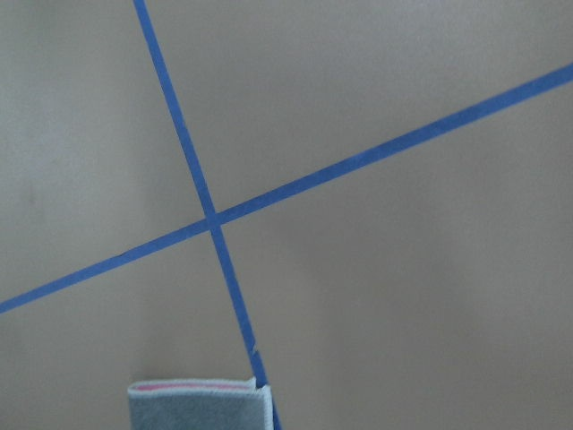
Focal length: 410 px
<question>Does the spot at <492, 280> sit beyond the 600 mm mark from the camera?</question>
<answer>no</answer>
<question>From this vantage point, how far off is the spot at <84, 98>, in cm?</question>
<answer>37.8</answer>
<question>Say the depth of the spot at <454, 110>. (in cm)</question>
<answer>27.7</answer>
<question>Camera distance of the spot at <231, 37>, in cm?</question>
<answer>33.0</answer>
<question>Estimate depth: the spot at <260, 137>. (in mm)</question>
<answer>322</answer>
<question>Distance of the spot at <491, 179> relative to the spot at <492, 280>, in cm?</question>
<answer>6.6</answer>
